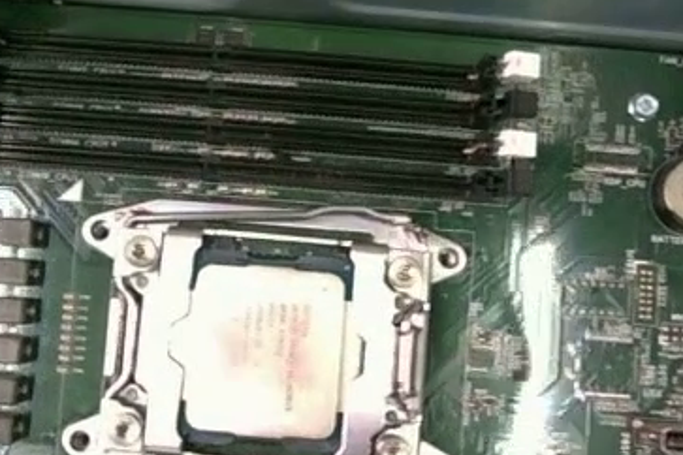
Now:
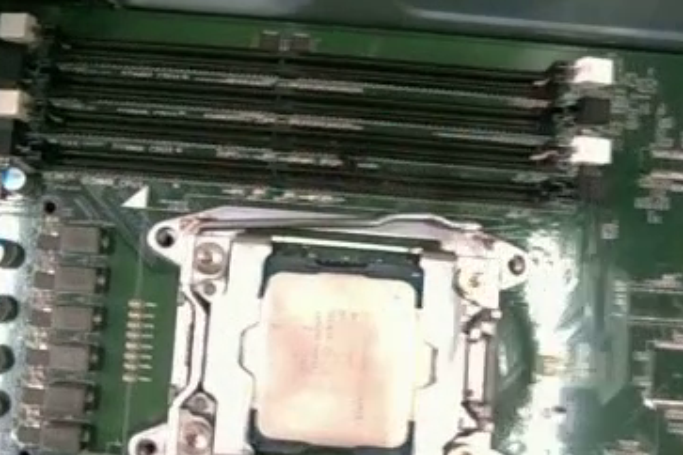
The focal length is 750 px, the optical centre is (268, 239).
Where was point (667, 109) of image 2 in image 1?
[600, 103]
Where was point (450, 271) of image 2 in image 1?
[381, 264]
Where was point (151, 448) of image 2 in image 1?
[84, 439]
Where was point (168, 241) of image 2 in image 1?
[102, 234]
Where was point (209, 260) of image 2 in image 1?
[141, 253]
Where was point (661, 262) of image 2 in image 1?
[594, 255]
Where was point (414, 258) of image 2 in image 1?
[345, 251]
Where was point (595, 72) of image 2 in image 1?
[523, 66]
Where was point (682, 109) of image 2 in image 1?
[615, 104]
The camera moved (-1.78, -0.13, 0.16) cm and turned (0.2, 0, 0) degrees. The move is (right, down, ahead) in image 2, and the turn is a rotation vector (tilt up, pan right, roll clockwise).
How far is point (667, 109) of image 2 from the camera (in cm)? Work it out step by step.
In image 1: (600, 103)
Lens distortion: small
Without the rotation = (600, 103) rotated by (-0.2, 0, 0) degrees = (600, 106)
Shift in x = 600 - 667 = -67 px
Pixels from centre = 600 - 268 = 332 px
Depth = (focal length * move right - pixels from centre * move ahead) / shift = (750 * (-1.78) - 332 * 0.16) / (-67) = (-1335 - 53.12) / (-67) = -1388.12 / (-67) = 20.7 cm
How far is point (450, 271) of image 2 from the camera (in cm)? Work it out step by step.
In image 1: (381, 264)
Lens distortion: small
Without the rotation = (381, 264) rotated by (-0.2, 0, 0) degrees = (381, 267)
Shift in x = 381 - 450 = -69 px
Pixels from centre = 381 - 268 = 113 px
Depth = (focal length * move right - pixels from centre * move ahead) / shift = (750 * (-1.78) - 113 * 0.16) / (-69) = (-1335 - 18.08) / (-69) = -1353.08 / (-69) = 19.6 cm
